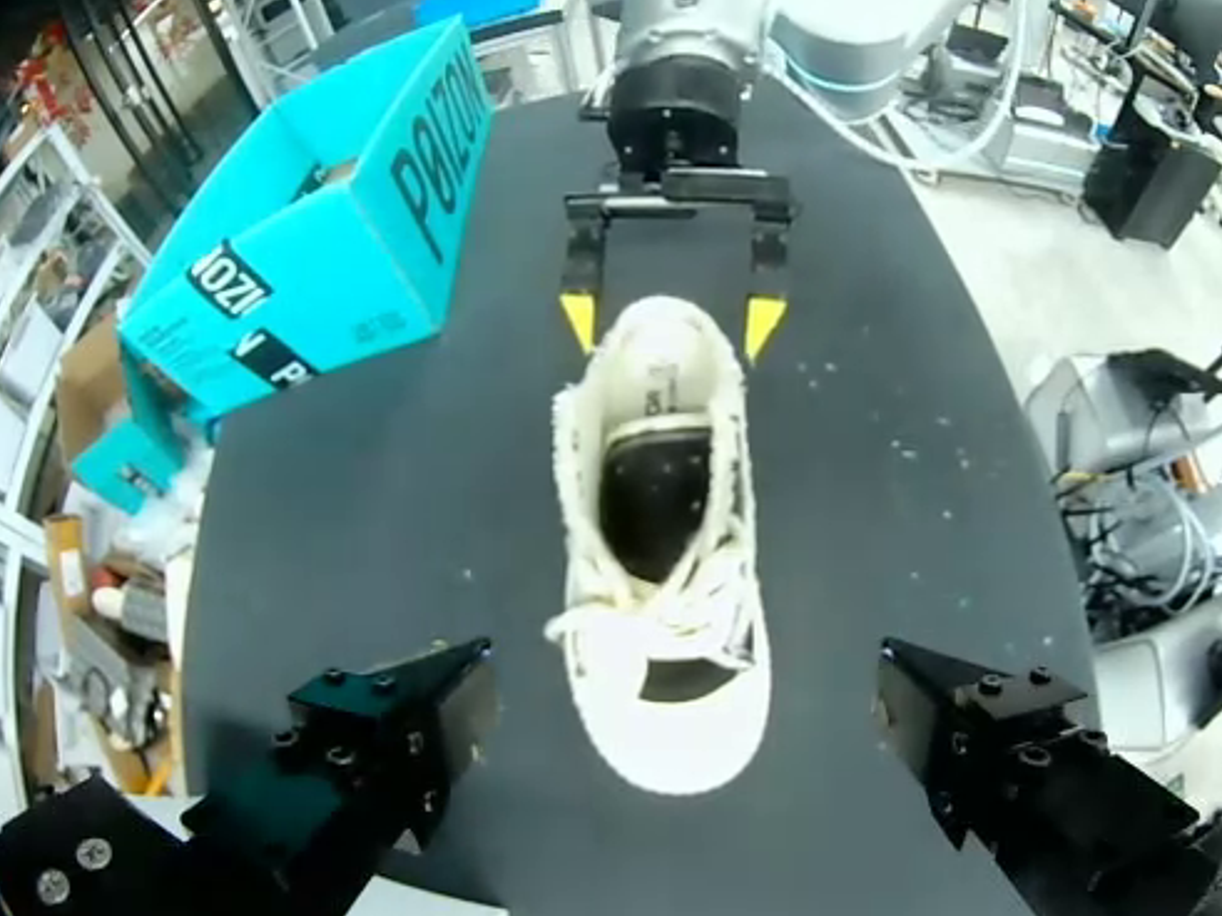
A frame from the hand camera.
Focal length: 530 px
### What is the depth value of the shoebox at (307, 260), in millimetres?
262

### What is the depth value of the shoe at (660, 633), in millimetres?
194

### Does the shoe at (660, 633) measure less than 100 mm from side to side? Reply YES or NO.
YES

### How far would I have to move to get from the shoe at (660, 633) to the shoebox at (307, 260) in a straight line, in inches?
12.6

